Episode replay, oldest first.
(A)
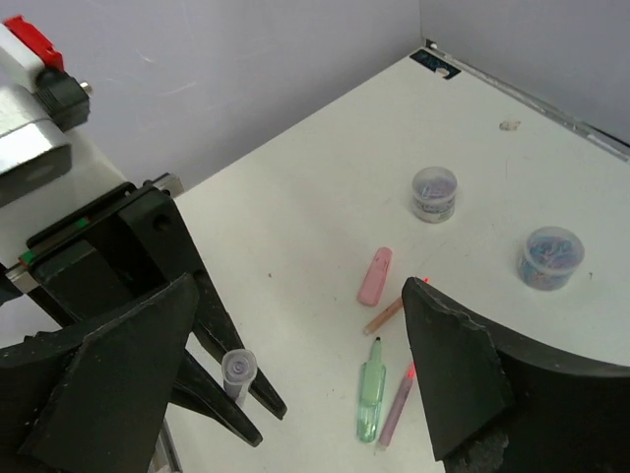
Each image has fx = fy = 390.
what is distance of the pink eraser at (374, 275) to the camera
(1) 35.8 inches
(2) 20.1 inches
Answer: 2
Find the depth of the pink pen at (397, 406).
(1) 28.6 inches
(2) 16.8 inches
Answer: 2
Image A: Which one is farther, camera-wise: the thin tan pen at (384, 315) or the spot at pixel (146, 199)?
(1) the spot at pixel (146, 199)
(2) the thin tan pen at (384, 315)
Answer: 2
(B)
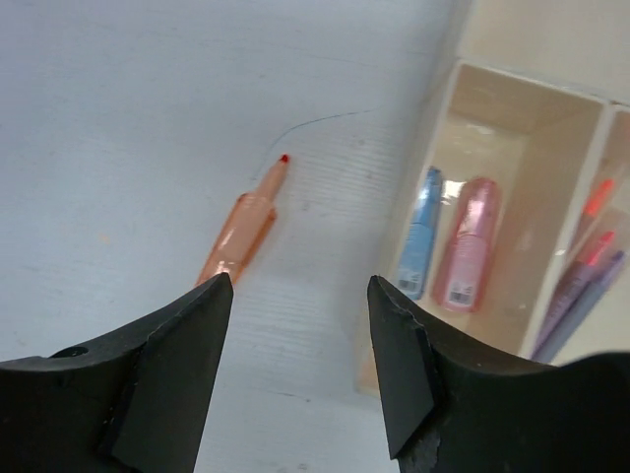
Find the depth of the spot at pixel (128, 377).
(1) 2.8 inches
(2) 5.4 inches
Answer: 1
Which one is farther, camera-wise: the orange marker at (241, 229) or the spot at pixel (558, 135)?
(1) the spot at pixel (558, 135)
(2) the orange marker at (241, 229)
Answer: 2
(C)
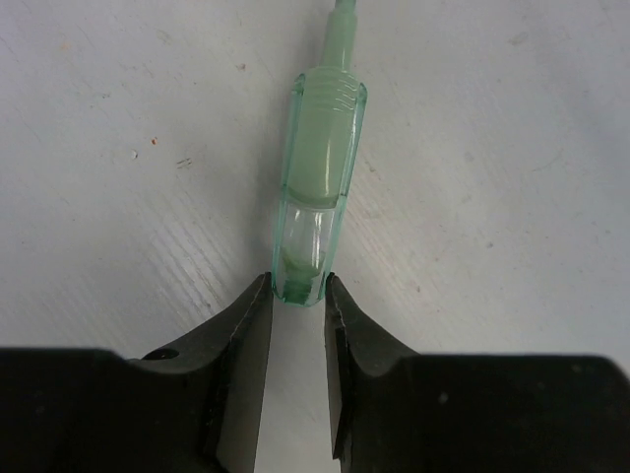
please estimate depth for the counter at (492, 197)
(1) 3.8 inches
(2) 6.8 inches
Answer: 2
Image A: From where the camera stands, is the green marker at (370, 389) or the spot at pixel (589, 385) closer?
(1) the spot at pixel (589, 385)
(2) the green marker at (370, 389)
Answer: 1
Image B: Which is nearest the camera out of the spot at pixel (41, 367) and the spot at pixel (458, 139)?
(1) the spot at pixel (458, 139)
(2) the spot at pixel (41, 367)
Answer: 2
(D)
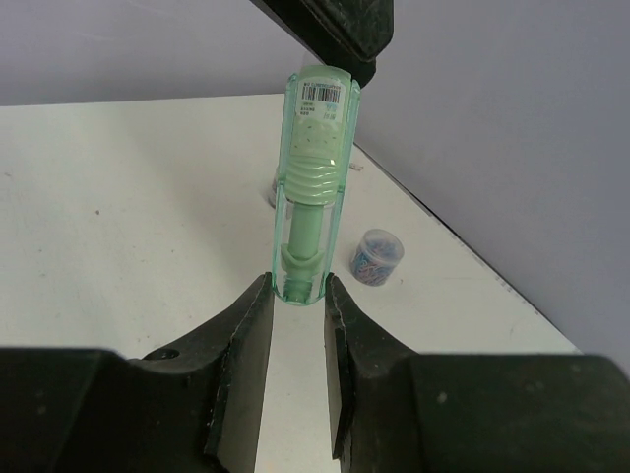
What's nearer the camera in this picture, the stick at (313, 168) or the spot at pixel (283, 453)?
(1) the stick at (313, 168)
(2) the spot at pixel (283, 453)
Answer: 1
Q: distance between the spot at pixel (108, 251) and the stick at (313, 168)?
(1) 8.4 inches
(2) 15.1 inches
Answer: 2
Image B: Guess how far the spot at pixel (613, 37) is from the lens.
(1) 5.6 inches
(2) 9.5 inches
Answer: 2
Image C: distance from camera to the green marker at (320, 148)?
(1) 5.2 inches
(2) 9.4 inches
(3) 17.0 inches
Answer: 1
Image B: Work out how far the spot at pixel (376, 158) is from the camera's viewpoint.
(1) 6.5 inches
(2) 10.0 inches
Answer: 2
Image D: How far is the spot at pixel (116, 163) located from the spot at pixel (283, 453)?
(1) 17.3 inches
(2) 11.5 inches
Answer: 1
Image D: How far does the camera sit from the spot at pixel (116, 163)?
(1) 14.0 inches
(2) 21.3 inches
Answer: 2
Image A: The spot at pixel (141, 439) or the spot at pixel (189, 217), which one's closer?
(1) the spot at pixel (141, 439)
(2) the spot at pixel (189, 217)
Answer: 1
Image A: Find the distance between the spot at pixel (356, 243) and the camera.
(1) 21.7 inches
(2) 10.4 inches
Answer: 1
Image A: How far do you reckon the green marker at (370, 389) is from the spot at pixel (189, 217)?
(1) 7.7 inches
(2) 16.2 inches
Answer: 2
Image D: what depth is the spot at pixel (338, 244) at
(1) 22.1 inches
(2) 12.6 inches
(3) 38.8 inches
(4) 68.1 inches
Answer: 1
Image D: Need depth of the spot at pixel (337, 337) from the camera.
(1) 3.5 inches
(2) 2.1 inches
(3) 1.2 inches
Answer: 1
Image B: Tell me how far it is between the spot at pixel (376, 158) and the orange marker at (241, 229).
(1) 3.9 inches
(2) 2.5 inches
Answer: 1
